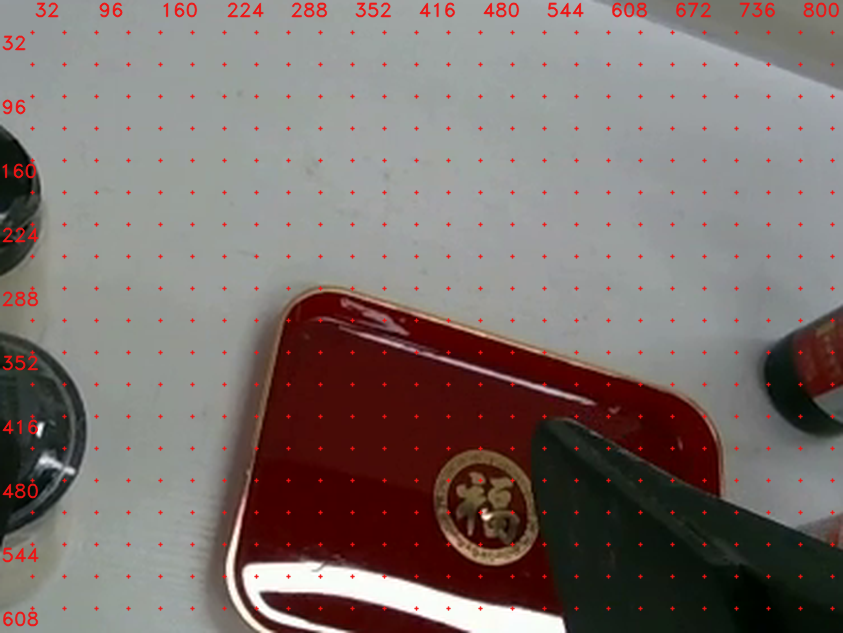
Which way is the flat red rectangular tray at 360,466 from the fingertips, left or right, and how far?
1.3 inches to the right

